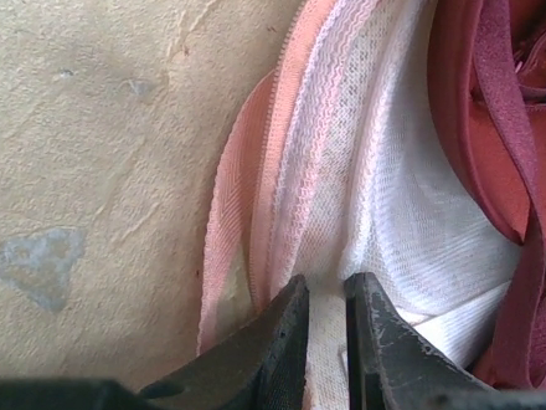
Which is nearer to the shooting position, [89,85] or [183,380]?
[183,380]

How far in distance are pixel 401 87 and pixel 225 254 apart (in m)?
0.07

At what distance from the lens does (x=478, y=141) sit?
14.0 centimetres

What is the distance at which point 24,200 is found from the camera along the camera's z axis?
11.2cm

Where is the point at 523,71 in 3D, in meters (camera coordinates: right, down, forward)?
(0.072, -0.038, 0.143)

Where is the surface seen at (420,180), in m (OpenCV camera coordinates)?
(0.045, -0.007, 0.157)

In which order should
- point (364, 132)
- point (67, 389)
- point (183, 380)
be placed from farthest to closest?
point (364, 132) → point (183, 380) → point (67, 389)

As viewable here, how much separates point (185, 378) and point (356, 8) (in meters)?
0.09

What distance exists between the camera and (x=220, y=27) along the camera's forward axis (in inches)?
5.10

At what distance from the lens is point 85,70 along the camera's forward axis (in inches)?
4.52

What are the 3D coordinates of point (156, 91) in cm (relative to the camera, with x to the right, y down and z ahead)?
(-2.5, -2.5, 12.3)

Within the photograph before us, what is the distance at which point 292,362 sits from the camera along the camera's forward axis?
10.7cm

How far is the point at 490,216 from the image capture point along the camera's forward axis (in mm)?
143

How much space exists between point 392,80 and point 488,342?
0.10 metres

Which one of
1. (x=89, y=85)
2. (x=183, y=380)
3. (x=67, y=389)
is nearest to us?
(x=67, y=389)

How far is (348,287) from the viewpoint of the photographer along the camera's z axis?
0.14 meters

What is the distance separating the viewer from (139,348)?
0.13 m

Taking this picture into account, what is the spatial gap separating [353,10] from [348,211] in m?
0.05

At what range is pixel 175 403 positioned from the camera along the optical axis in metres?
0.07

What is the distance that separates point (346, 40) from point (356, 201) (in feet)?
0.14

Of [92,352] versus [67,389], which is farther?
[92,352]

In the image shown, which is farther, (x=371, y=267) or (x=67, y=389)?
(x=371, y=267)

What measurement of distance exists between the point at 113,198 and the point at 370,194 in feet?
0.21
